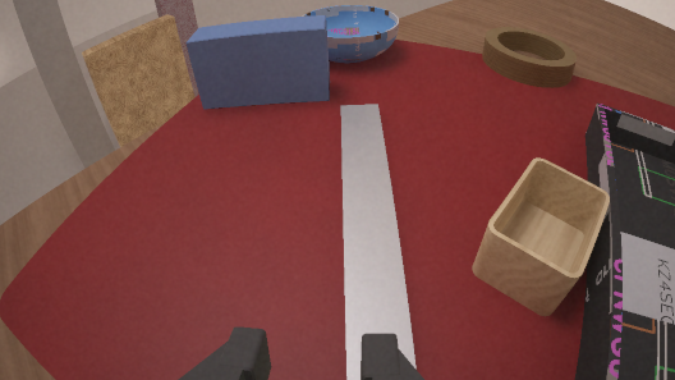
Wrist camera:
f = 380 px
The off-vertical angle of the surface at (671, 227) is 90°.
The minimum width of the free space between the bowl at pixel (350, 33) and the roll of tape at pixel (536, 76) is 93 millimeters.
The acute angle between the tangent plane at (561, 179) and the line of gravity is 1°.
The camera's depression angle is 44°.
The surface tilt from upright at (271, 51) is 0°.
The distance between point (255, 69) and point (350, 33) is 164 millimeters.
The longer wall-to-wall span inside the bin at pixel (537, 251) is 65 millimeters.
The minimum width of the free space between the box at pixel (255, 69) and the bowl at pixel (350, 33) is 19 millimeters.
